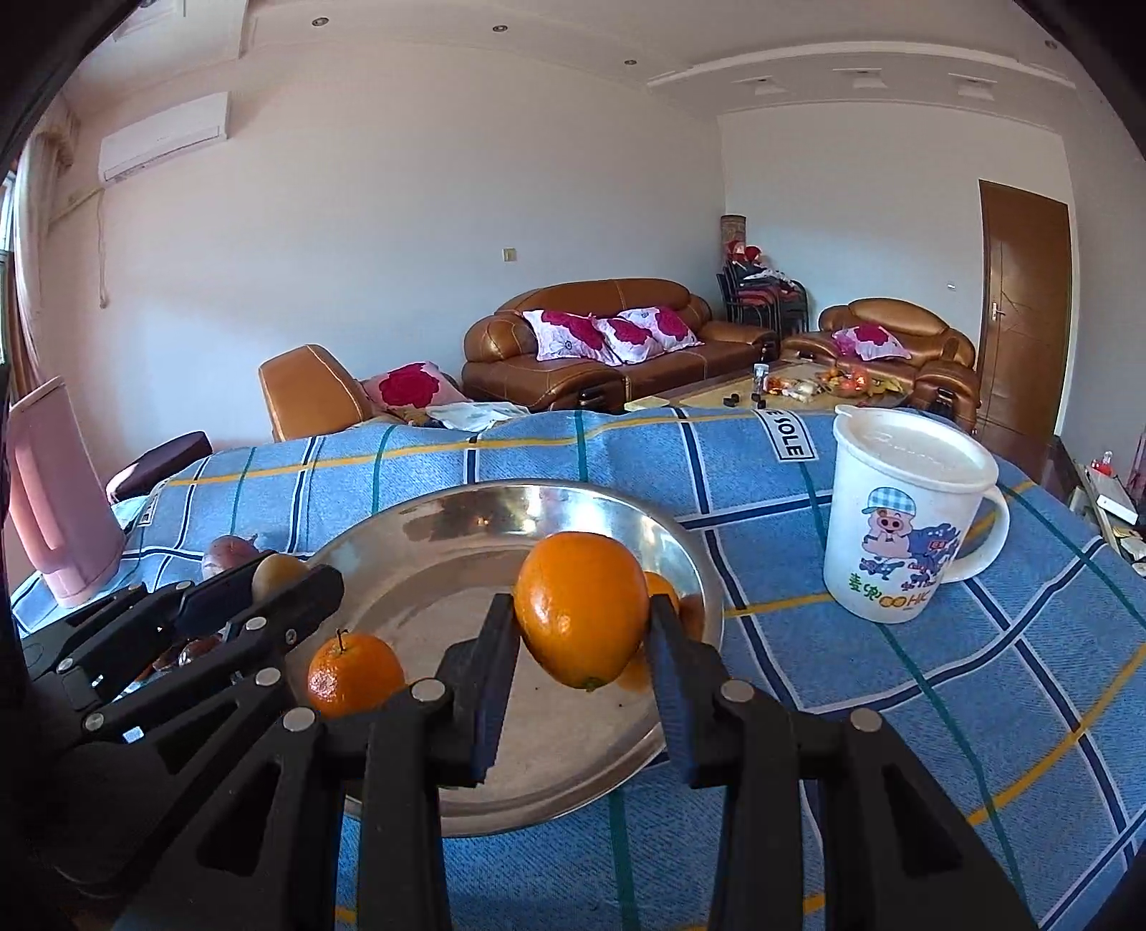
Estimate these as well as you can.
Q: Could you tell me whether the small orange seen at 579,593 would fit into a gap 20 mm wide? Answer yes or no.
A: No
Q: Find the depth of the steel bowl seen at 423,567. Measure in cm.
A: I'd say 27.4 cm.
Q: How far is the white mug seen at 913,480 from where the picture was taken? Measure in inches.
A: Its depth is about 6.0 in.
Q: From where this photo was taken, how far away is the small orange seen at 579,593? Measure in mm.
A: About 101 mm.
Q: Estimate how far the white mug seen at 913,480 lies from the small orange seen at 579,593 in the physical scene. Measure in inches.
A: They're about 6.2 in apart.
